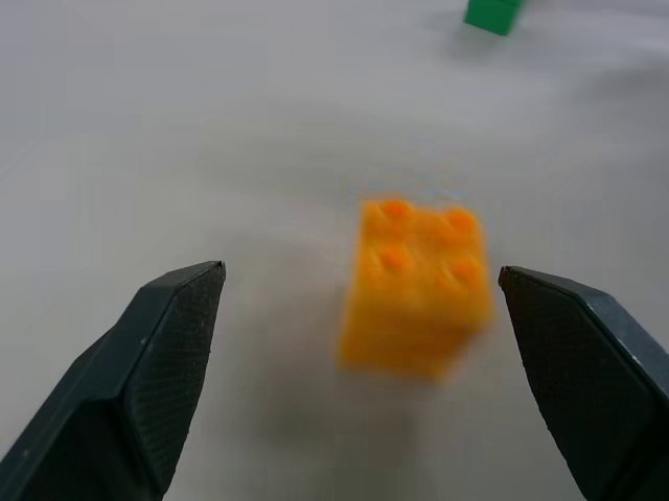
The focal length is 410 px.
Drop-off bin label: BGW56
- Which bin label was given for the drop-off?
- The drop-off bin label is BGW56.
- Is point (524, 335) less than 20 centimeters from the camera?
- Yes
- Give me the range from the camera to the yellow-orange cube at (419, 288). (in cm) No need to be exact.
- Approx. 10 centimeters
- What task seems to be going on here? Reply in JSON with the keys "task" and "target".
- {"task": "picking up or placing a block", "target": "orange studded brick"}
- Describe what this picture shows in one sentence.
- A blurry orange toy brick with four studs on top sits on a pale surface between two dark gripper fingers, with part of a green block at the top edge.
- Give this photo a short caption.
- Gripper over an orange toy brick
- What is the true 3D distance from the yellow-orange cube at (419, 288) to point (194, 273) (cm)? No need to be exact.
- Approx. 5 centimeters
